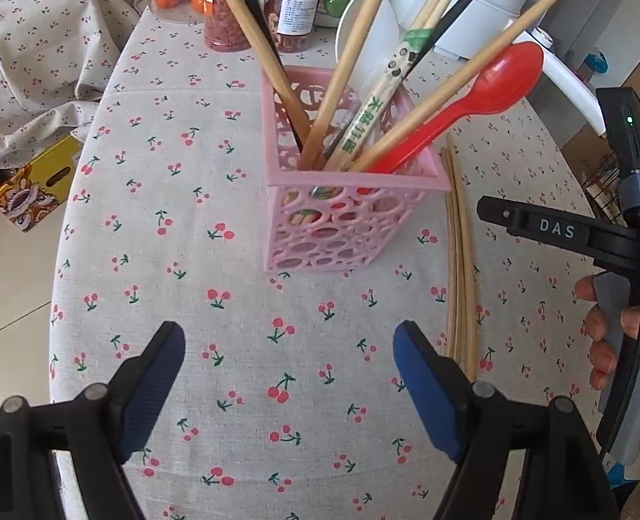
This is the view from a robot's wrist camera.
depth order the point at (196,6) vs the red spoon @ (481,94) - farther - The point at (196,6)
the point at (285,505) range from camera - 0.143 m
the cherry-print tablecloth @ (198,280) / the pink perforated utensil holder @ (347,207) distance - 0.106 m
